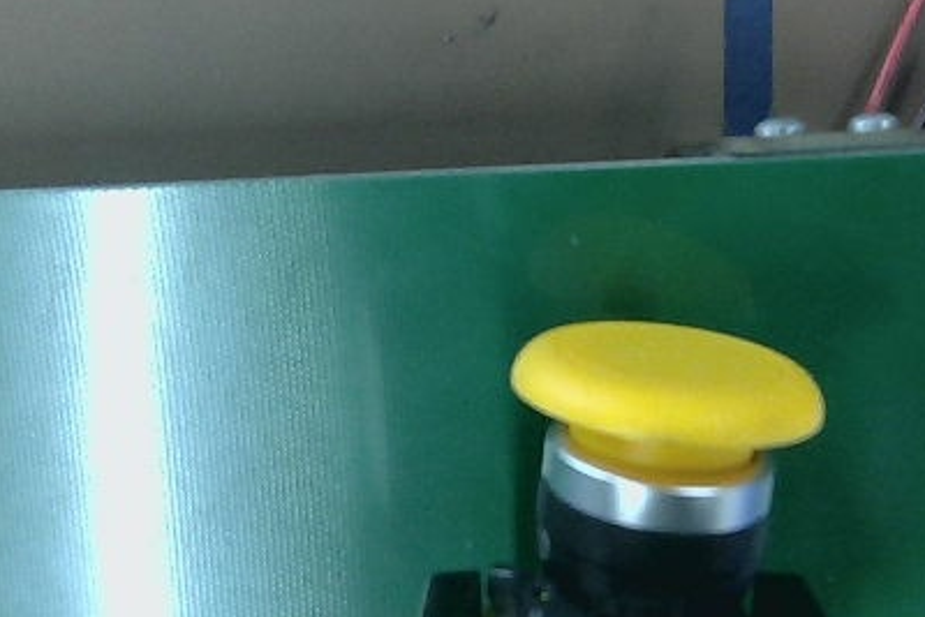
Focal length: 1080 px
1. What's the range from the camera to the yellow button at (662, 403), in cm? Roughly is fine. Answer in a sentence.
The yellow button at (662, 403) is at a depth of 14 centimeters.
